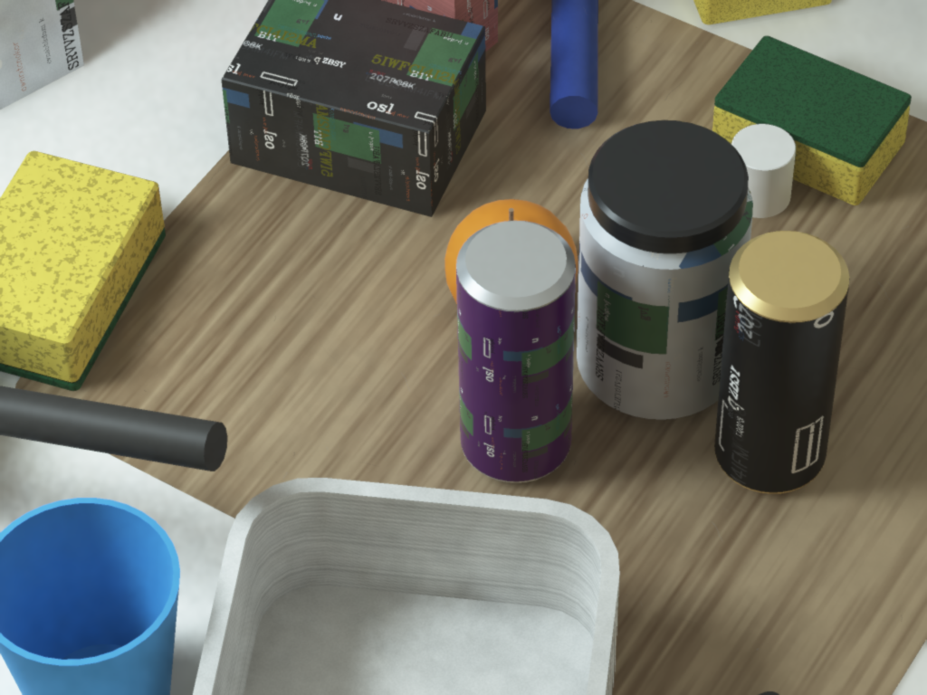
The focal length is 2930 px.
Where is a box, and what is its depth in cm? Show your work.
Location: (357, 98)
Edge pixels: (231, 61), (477, 127)
Span in the image = √((477 - 231)² + (127 - 61)²) = 255 px
Actual span ≈ 13.5 cm
Depth = focal length × actual span / span in the image = 2930 × 13.5 / 255 = 155.1 cm
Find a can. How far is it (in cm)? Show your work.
Location: (779, 360)
Edge pixels: (722, 357), (837, 367)
Span in the image = √((837 - 722)² + (367 - 357)²) = 115 px
Actual span ≈ 5.2 cm
Depth = focal length × actual span / span in the image = 2930 × 5.2 / 115 = 132.5 cm
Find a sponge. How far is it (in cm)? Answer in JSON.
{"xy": [70, 263], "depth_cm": 142.5}
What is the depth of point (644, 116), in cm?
153.8
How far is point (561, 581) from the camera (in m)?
1.316
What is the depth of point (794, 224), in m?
1.487
